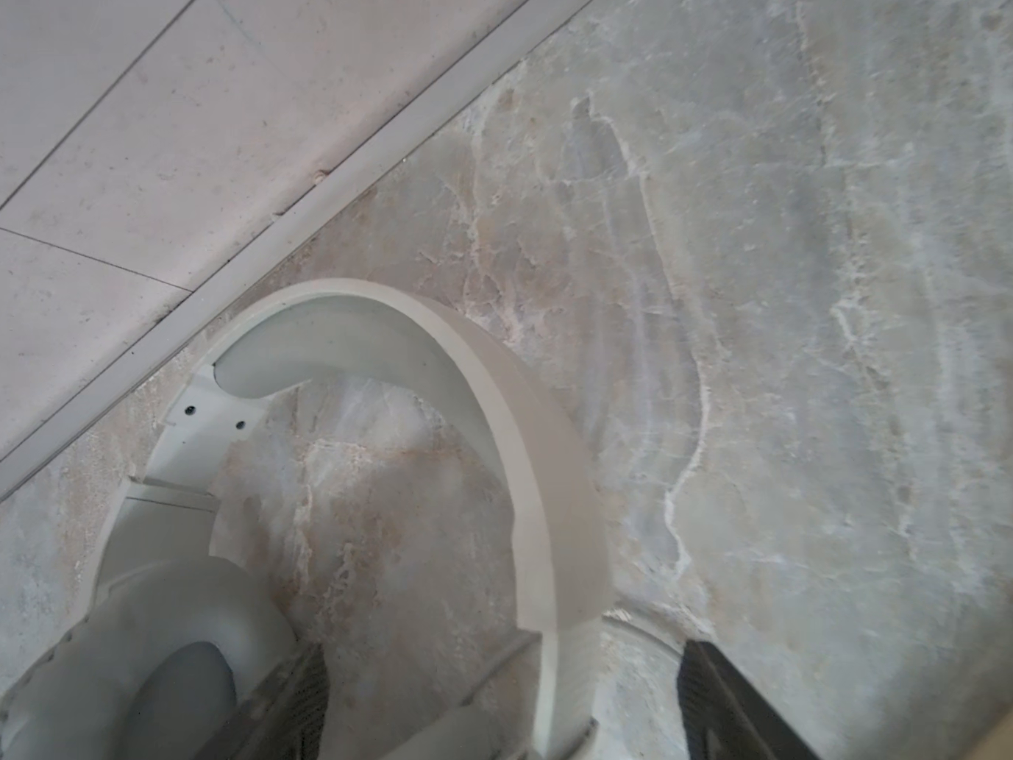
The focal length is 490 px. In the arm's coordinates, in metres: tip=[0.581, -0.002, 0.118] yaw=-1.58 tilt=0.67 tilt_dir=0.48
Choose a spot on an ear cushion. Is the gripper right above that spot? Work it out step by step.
Ear cushion: at (56, 735)
Spot straight below the gripper: (583, 563)
Error right in the picture ~ -0.134 m
Error up in the picture ~ -0.035 m
Picture right, in the arm's axes = (cos(yaw), sin(yaw)) = (cos(-1.58), sin(-1.58)) = (-0.009, -1.000)
Picture up, in the arm's axes = (-sin(yaw), cos(yaw)) = (1.000, -0.009)
Move = error right * picture right + error up * picture up = -0.134 * (-0.009, -1.000) + (-0.035) * (1.000, -0.009) = (-0.034, 0.134) m
Goal = tip + move = (0.581, -0.002) + (-0.034, 0.134) = (0.547, 0.132) m
Length of the move = sqrt((-0.034)**2 + 0.134**2) = 0.138 m
Lined up (within 0.02 m)? 0.138 >= 0.02, so no
